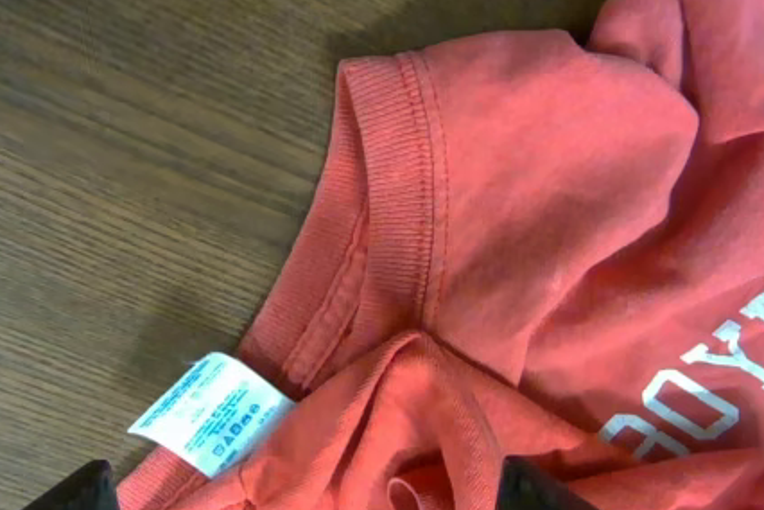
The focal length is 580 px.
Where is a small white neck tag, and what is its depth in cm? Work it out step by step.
Pixel: (221, 408)
Edges: (175, 454), (255, 374)
Size in the image = √((255 - 175)² + (454 - 374)²) = 113 px
Actual size ≈ 3.3 cm
Distance from the camera = focal length · actual size / size in the image = 580 · 3.3 / 113 = 16.9 cm
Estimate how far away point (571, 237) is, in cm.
16.8
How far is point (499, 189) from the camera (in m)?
0.167
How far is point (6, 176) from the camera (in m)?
0.156
